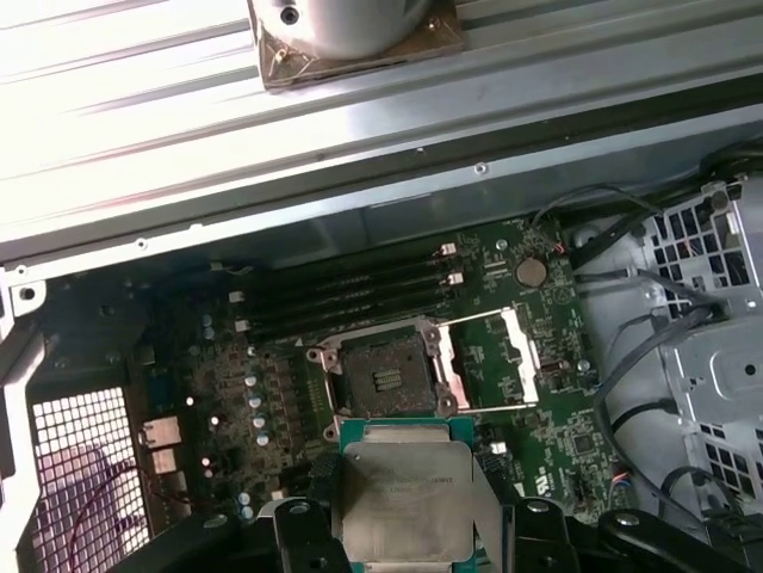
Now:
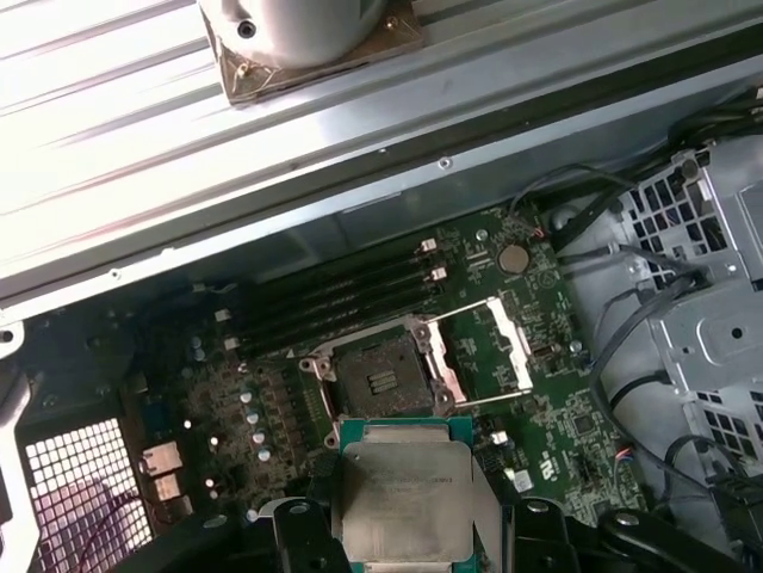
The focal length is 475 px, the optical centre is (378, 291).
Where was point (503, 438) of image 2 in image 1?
[502, 449]
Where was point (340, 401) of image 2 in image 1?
[343, 395]
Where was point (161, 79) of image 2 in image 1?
[198, 56]
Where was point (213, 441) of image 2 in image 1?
[214, 420]
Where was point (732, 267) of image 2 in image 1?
[752, 304]
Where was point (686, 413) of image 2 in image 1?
[686, 444]
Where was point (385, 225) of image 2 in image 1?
[408, 224]
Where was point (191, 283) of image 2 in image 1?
[209, 262]
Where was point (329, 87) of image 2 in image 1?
[365, 82]
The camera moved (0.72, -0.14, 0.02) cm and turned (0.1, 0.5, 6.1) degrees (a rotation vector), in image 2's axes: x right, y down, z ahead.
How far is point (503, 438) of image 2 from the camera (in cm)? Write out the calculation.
In image 1: (502, 449)
Lens distortion: small
Without the rotation = (502, 449) rotated by (-0.1, -0.5, -6.1) degrees = (514, 436)
Shift in x = 514 − 503 = 11 px
Pixels from centre = 514 − 378 = 136 px
Depth = (focal length × move right − pixels from centre × move ahead) ÷ shift = (475 × 0.72 − 136 × 0.02) ÷ 11 = (342 − 2.72) ÷ 11 = 339.28 ÷ 11 = 30.8 cm
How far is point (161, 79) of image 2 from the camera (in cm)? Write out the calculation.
In image 1: (198, 56)
Lens distortion: small
Without the rotation = (198, 56) rotated by (-0.1, -0.5, -6.1) degrees = (169, 77)
Shift in x = 169 − 161 = 8 px, too small to triangulate
Depth by eye ≈ 37.8 cm
